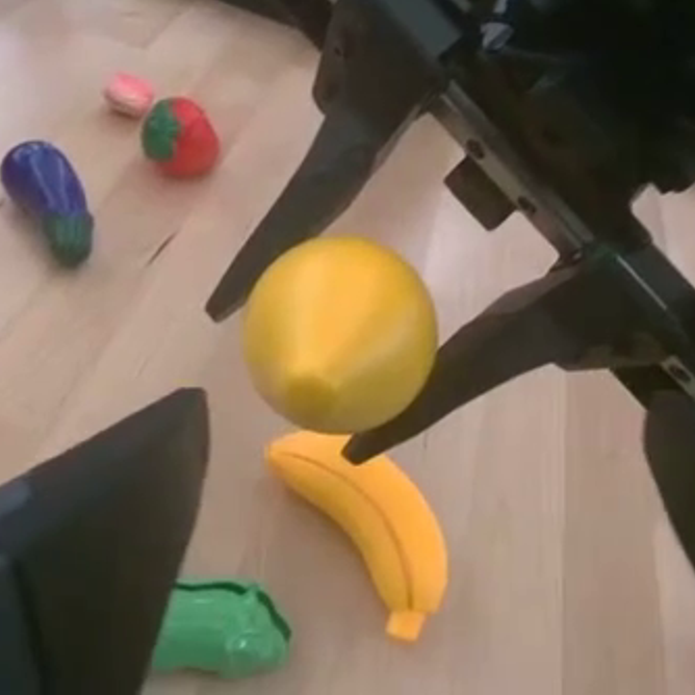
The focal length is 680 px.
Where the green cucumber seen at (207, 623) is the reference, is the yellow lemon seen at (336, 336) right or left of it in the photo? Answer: Right
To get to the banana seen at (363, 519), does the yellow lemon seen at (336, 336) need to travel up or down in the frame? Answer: Down
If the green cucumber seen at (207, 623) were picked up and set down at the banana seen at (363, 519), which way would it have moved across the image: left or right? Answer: Right
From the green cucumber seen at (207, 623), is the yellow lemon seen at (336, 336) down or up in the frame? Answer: Up
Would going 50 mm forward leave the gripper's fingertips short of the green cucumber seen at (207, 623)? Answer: Yes
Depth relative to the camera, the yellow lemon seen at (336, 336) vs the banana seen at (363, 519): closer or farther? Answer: Closer
